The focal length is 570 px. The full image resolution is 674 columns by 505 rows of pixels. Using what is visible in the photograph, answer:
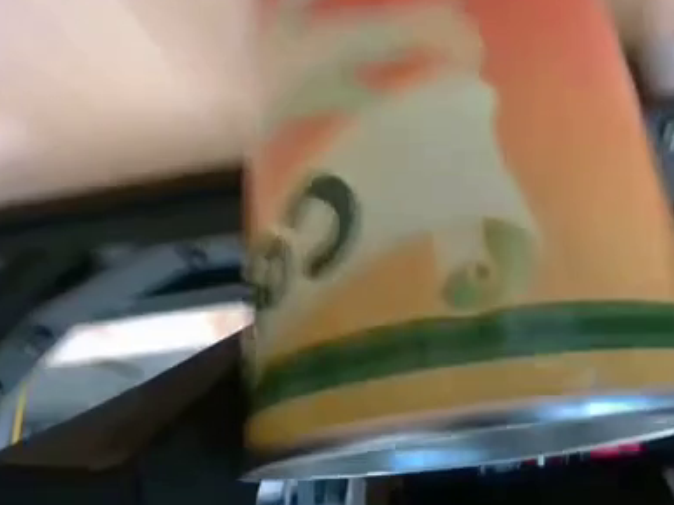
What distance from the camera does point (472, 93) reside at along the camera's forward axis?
6.9cm

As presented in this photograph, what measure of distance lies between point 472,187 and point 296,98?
0.03m

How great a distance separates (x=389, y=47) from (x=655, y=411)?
55 mm

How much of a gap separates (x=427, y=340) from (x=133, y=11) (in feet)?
0.33

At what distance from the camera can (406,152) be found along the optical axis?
0.07 metres

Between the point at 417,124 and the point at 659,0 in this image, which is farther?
the point at 659,0

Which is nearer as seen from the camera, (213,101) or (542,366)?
(542,366)

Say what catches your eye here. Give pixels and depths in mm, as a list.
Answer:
- orange-labelled can (458, 199): 65 mm

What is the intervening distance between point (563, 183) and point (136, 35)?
103mm

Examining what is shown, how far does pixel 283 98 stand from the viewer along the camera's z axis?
80mm

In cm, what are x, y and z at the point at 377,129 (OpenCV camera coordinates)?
(0.5, -1.5, 7.1)

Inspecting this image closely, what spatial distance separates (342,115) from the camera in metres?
0.07

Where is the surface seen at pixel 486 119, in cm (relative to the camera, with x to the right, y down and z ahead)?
(1.8, -1.6, 6.7)

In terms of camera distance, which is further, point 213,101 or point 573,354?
point 213,101

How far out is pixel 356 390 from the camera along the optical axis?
63 millimetres

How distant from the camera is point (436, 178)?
6.6 centimetres

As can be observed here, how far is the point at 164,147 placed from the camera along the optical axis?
0.17 m

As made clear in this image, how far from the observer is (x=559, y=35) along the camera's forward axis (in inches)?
2.85
